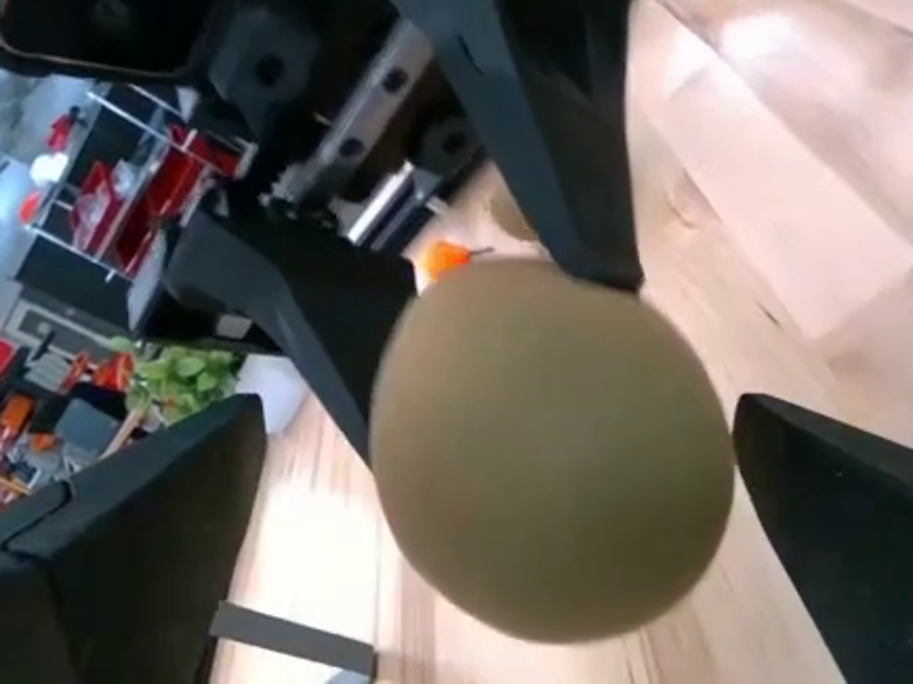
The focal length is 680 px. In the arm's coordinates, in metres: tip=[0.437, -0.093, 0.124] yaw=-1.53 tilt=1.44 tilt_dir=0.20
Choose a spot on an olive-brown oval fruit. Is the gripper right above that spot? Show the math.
Olive-brown oval fruit: at (552, 443)
Spot straight below the gripper: (506, 431)
Gap right in the image ~ 0.017 m
Gap up in the image ~ -0.024 m
Image right, in the arm's axes = (cos(yaw), sin(yaw)) = (cos(-1.53), sin(-1.53)) = (0.041, -0.999)
Image up, in the arm's axes = (-sin(yaw), cos(yaw)) = (0.999, 0.041)
Move = gap right * image right + gap up * image up = 0.017 * (0.041, -0.999) + (-0.024) * (0.999, 0.041) = (-0.023, -0.018) m
New position = tip + move = (0.437, -0.093) + (-0.023, -0.018) = (0.414, -0.111) m
Distance to move = sqrt((-0.023)**2 + (-0.018)**2) = 0.029 m
Lined up (within 0.02 m)? 0.029 >= 0.02, so no
